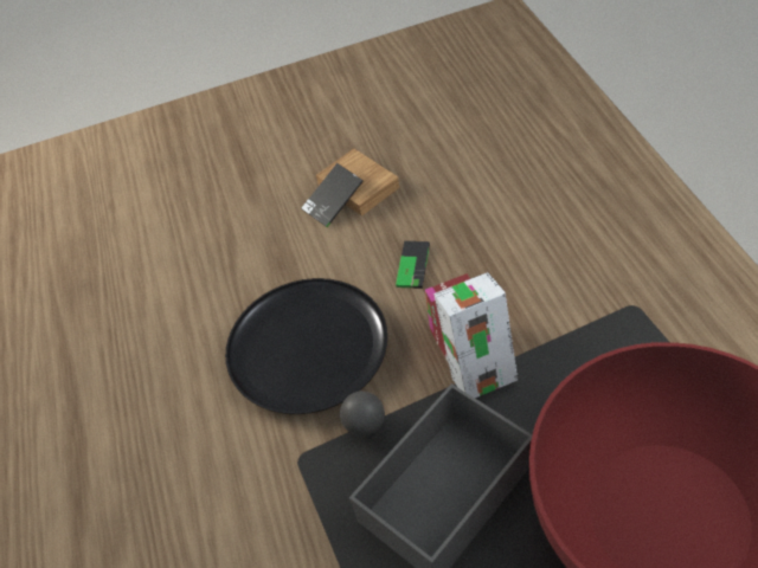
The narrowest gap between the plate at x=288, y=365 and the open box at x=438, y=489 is 0.08 metres.
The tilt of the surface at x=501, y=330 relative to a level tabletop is 78°.
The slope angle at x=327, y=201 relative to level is 24°.
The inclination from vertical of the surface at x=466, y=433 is 90°.
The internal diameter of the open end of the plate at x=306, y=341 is 0.17 metres.
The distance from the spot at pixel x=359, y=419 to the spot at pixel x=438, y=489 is 0.10 metres.
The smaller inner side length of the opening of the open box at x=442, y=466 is 0.08 metres.
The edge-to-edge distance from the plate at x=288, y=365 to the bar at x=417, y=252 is 0.03 metres.
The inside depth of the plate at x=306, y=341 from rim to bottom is 0.01 metres.
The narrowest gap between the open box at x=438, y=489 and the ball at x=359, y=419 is 0.04 metres.
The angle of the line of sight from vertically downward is 40°.
